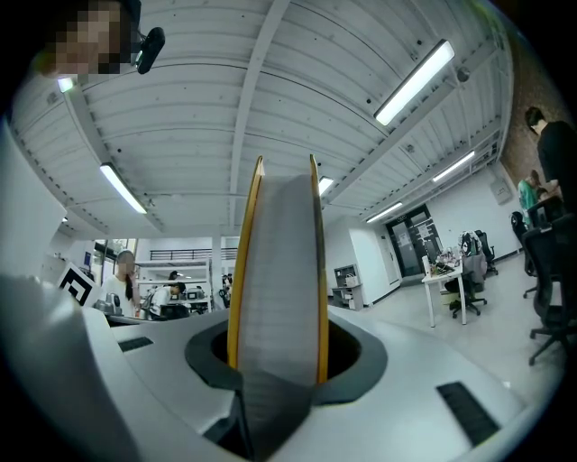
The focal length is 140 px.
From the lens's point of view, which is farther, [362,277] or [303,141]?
[362,277]

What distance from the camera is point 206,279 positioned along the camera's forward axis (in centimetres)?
245.5

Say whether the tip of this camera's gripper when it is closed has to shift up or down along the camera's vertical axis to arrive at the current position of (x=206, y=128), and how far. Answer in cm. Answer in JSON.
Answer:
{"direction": "up", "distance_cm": 128.0}

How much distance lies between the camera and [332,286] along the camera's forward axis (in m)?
4.367

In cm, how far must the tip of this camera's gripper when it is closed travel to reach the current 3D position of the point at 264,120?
181.5

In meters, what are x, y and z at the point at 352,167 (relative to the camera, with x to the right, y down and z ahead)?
(1.161, -1.237, 2.186)

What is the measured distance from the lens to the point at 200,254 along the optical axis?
3.925m

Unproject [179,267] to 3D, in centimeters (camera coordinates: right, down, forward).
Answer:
(-244.6, 72.5, 255.7)

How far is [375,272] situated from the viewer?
3.736 metres

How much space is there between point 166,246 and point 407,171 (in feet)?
23.374

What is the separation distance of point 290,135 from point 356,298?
3985 mm

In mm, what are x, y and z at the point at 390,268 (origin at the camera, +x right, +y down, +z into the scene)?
(3680, 1182, 4128)

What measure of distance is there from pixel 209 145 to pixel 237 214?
1730 mm

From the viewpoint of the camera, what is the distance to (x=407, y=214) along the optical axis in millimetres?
4058

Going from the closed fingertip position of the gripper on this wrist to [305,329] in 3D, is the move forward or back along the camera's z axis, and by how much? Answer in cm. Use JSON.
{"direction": "back", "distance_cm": 4.2}

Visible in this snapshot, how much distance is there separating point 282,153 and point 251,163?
0.484m

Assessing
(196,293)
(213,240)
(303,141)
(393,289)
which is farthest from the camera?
(393,289)

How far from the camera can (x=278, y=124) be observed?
1.342 meters

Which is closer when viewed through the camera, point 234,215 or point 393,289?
point 234,215

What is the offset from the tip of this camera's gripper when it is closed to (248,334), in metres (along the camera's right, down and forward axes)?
(-0.015, 0.001, -0.043)

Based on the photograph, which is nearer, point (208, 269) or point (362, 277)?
point (208, 269)

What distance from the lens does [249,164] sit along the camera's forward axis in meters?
1.844

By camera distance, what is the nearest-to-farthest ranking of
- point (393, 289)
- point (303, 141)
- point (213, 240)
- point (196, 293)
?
point (303, 141) → point (196, 293) → point (213, 240) → point (393, 289)

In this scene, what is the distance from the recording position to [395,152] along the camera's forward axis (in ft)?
6.012

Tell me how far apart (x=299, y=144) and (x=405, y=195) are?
10.642 feet

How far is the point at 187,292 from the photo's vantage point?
231.7cm

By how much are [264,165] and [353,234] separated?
3303 millimetres
